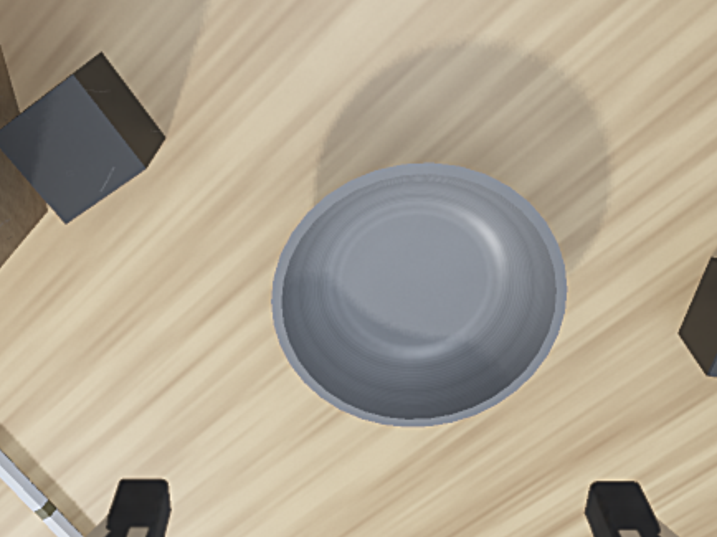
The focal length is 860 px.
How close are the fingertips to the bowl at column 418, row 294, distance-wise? roughly 11.5 cm
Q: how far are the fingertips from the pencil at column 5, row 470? 18.6 cm, roughly.
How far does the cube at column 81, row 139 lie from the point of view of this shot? About 21.8 cm from the camera.
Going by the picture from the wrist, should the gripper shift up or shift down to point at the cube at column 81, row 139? I'd say up.
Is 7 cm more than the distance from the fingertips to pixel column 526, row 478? No
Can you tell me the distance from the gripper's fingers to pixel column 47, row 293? Looks like 15.6 cm.
